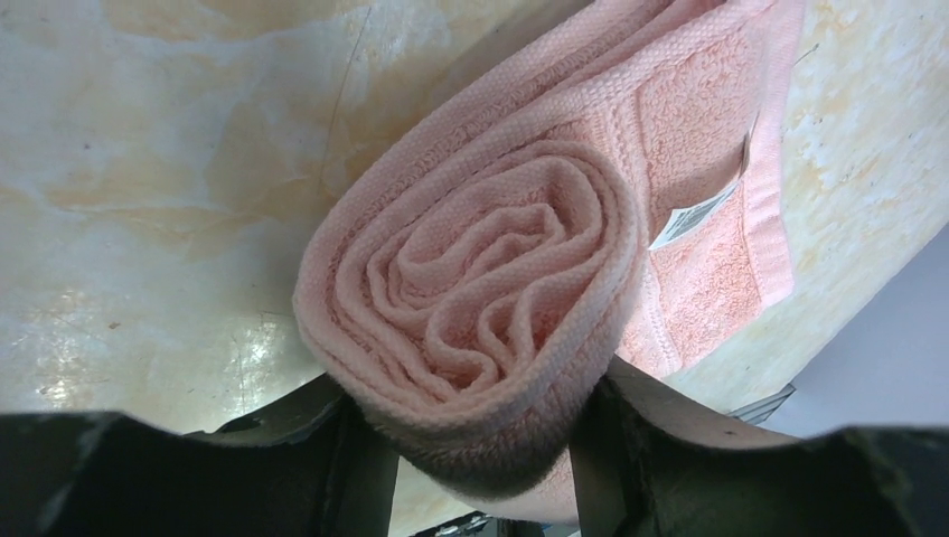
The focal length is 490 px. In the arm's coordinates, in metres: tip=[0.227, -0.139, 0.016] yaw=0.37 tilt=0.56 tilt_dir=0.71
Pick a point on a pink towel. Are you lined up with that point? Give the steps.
Pink towel: at (486, 276)
Spot straight below the gripper: (460, 303)
Offset right in the image ≈ -0.014 m (measured parallel to the ground, though from here the point appears right of the landing spot)
Offset up in the image ≈ 0.045 m
Image right, in the arm's axes = (cos(yaw), sin(yaw)) = (cos(0.37), sin(0.37)) = (0.932, 0.362)
Image up, in the arm's axes = (-sin(yaw), cos(yaw)) = (-0.362, 0.932)
Move = offset right * image right + offset up * image up = -0.014 * (0.932, 0.362) + 0.045 * (-0.362, 0.932) = (-0.029, 0.037) m
New position = tip + move = (0.227, -0.139) + (-0.029, 0.037) = (0.198, -0.102) m
Distance to move = sqrt((-0.029)^2 + 0.037^2) = 0.047 m
Lined up (within 0.02 m)? 0.047 >= 0.02, so no
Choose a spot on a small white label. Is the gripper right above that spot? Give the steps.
Small white label: at (686, 218)
Spot straight below the gripper: (460, 303)
Offset right in the image ≈ 0.069 m
Offset up in the image ≈ 0.025 m
Image right, in the arm's axes = (cos(yaw), sin(yaw)) = (cos(0.37), sin(0.37)) = (0.932, 0.362)
Image up, in the arm's axes = (-sin(yaw), cos(yaw)) = (-0.362, 0.932)
Move = offset right * image right + offset up * image up = 0.069 * (0.932, 0.362) + 0.025 * (-0.362, 0.932) = (0.055, 0.048) m
New position = tip + move = (0.227, -0.139) + (0.055, 0.048) = (0.282, -0.091) m
Distance to move = sqrt(0.055^2 + 0.048^2) = 0.073 m
Lined up (within 0.02 m)? 0.073 >= 0.02, so no
